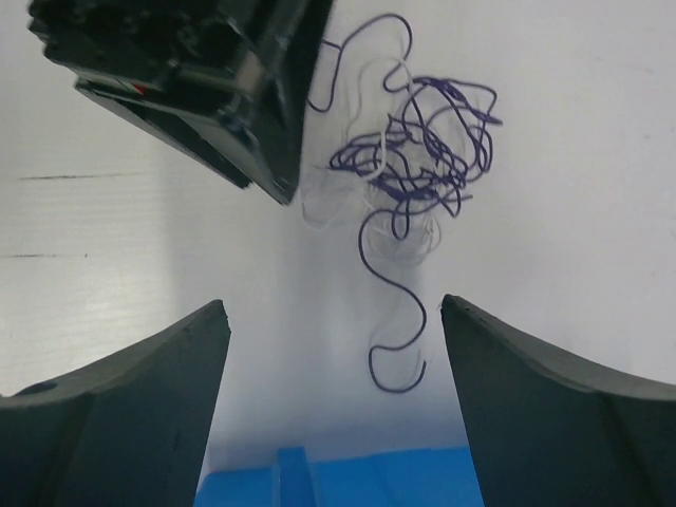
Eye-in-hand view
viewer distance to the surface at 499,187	0.259 m
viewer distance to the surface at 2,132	0.212 m
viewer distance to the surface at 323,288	0.240 m
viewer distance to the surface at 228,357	0.231 m
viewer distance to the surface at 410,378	0.250 m
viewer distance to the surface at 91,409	0.067 m
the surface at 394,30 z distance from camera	0.247 m
